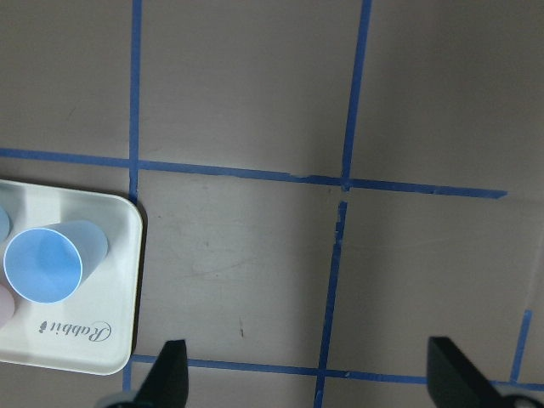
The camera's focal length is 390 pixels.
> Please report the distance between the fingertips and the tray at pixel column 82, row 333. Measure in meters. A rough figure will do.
0.42 meters
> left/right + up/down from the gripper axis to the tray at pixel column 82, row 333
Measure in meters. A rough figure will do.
left 0.25 meters / down 0.13 meters
